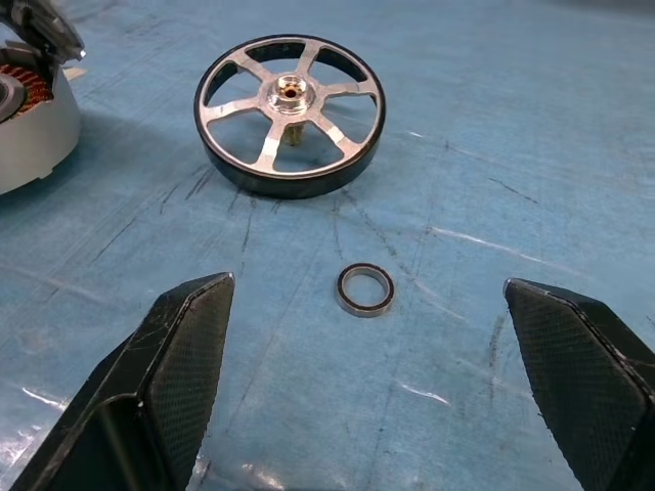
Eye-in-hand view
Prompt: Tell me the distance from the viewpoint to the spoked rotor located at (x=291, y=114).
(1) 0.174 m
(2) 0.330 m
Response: 1

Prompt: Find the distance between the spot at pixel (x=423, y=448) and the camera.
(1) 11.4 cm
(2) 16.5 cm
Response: 1

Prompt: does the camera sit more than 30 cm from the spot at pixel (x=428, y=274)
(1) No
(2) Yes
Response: 1

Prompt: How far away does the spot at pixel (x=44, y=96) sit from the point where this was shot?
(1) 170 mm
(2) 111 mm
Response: 1

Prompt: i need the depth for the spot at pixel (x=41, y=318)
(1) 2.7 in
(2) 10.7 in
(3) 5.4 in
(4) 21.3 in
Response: 3

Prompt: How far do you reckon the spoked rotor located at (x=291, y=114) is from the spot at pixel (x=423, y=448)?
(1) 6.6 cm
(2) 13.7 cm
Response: 2

